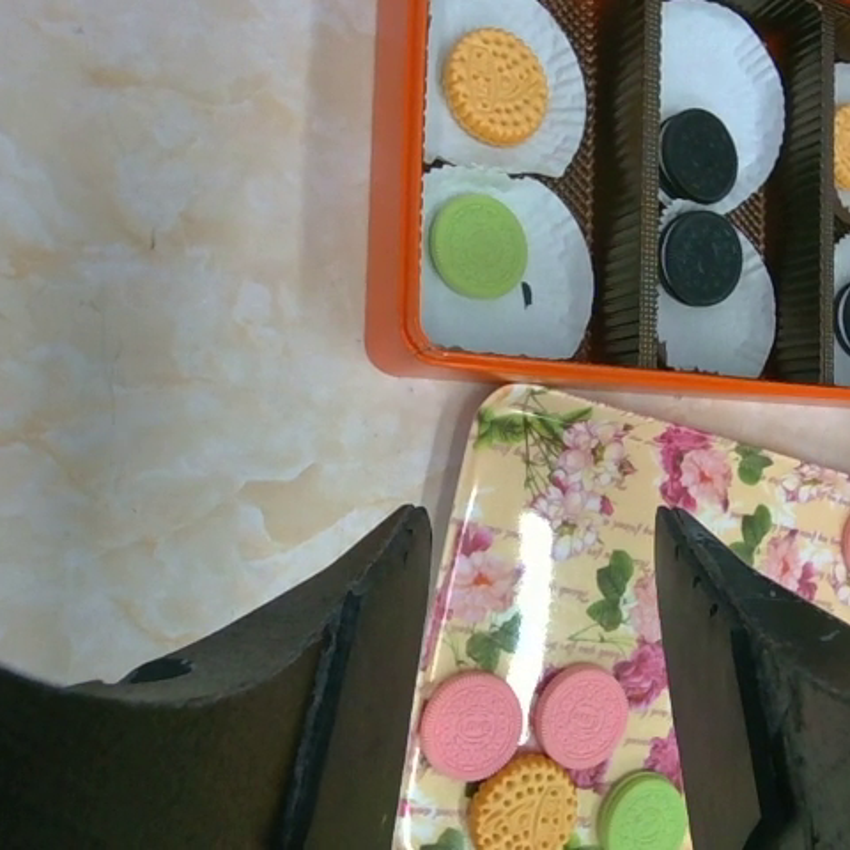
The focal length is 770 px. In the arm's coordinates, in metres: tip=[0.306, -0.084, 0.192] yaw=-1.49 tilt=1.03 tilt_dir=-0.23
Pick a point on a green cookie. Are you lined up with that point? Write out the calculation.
Green cookie: pixel (479, 239)
Spot straight below the gripper: (342, 508)
Offset right in the image: about 0.051 m
Offset up in the image: about 0.113 m
Image right, in the arm's axes = (cos(yaw), sin(yaw)) = (cos(-1.49), sin(-1.49)) = (0.081, -0.997)
Image up, in the arm's axes = (-sin(yaw), cos(yaw)) = (0.997, 0.081)
Move = offset right * image right + offset up * image up = 0.051 * (0.081, -0.997) + 0.113 * (0.997, 0.081) = (0.117, -0.042) m
Goal = tip + move = (0.306, -0.084) + (0.117, -0.042) = (0.423, -0.126) m
Length of the move = sqrt(0.117^2 + (-0.042)^2) = 0.124 m
Lined up (within 0.02 m)? 0.124 >= 0.02, so no
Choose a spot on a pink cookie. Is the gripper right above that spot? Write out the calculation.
Pink cookie: pixel (473, 712)
Spot straight below the gripper: (342, 508)
Offset right in the image: about 0.054 m
Offset up in the image: about -0.085 m
Image right, in the arm's axes = (cos(yaw), sin(yaw)) = (cos(-1.49), sin(-1.49)) = (0.081, -0.997)
Image up, in the arm's axes = (-sin(yaw), cos(yaw)) = (0.997, 0.081)
Move = offset right * image right + offset up * image up = 0.054 * (0.081, -0.997) + (-0.085) * (0.997, 0.081) = (-0.080, -0.061) m
Goal = tip + move = (0.306, -0.084) + (-0.080, -0.061) = (0.226, -0.145) m
Length of the move = sqrt((-0.080)^2 + (-0.061)^2) = 0.101 m
Lined up (within 0.02 m)? 0.101 >= 0.02, so no
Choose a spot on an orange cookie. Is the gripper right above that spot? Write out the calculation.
Orange cookie: pixel (493, 71)
Spot straight below the gripper: (342, 508)
Offset right in the image: about 0.054 m
Offset up in the image: about 0.184 m
Image right, in the arm's axes = (cos(yaw), sin(yaw)) = (cos(-1.49), sin(-1.49)) = (0.081, -0.997)
Image up, in the arm's axes = (-sin(yaw), cos(yaw)) = (0.997, 0.081)
Move = offset right * image right + offset up * image up = 0.054 * (0.081, -0.997) + 0.184 * (0.997, 0.081) = (0.188, -0.039) m
Goal = tip + move = (0.306, -0.084) + (0.188, -0.039) = (0.494, -0.123) m
Length of the move = sqrt(0.188^2 + (-0.039)^2) = 0.192 m
Lined up (within 0.02 m)? 0.192 >= 0.02, so no
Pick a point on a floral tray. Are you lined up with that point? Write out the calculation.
Floral tray: pixel (546, 597)
Spot straight below the gripper: (342, 508)
Offset right in the image: about 0.090 m
Offset up in the image: about -0.040 m
Image right, in the arm's axes = (cos(yaw), sin(yaw)) = (cos(-1.49), sin(-1.49)) = (0.081, -0.997)
Image up, in the arm's axes = (-sin(yaw), cos(yaw)) = (0.997, 0.081)
Move = offset right * image right + offset up * image up = 0.090 * (0.081, -0.997) + (-0.040) * (0.997, 0.081) = (-0.033, -0.093) m
Goal = tip + move = (0.306, -0.084) + (-0.033, -0.093) = (0.273, -0.177) m
Length of the move = sqrt((-0.033)^2 + (-0.093)^2) = 0.099 m
Lined up (within 0.02 m)? 0.099 >= 0.02, so no
